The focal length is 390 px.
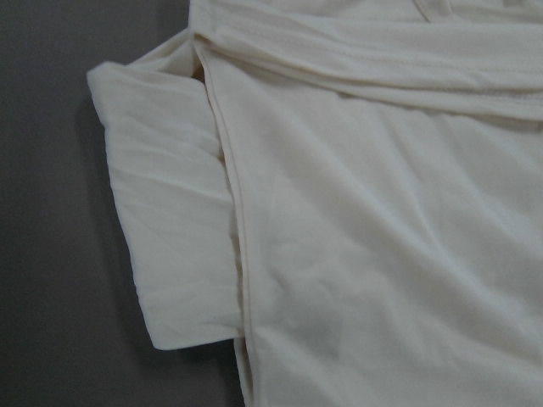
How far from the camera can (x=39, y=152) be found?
195mm

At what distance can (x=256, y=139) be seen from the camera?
0.212 meters

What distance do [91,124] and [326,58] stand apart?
0.135 meters

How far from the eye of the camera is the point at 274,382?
0.191 metres

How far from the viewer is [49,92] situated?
0.664ft

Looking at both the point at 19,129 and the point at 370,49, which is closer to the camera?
the point at 19,129

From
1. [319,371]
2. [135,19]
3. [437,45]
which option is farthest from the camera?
[437,45]

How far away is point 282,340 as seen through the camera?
7.67 inches

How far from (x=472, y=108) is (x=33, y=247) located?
0.249 metres

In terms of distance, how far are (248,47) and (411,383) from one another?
0.199m

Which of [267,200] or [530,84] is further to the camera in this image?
[530,84]

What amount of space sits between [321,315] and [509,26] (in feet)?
0.727

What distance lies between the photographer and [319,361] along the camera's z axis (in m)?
0.196

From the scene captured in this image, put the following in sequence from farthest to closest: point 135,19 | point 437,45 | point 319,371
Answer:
point 437,45 → point 135,19 → point 319,371

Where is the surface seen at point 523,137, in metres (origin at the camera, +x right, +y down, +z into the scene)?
(0.150, -0.041, 0.235)

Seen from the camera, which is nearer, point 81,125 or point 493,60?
point 81,125

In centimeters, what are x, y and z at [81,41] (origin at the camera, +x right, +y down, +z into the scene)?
(-10.2, -8.8, 21.1)

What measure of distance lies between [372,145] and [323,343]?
110 millimetres

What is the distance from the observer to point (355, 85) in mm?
229

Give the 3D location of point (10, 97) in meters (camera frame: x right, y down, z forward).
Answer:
(-0.132, -0.055, 0.199)

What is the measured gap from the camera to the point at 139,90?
0.193 meters

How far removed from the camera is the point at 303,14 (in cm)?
23.4

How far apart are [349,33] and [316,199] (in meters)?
0.105
